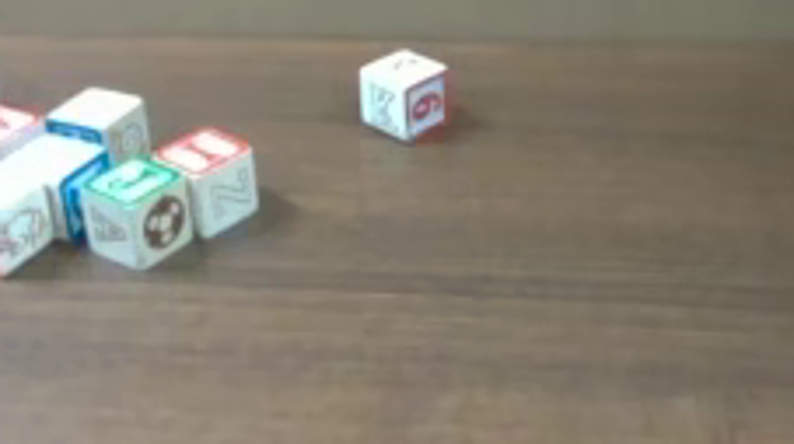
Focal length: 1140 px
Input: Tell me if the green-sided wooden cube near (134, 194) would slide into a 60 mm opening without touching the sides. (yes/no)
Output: Yes.
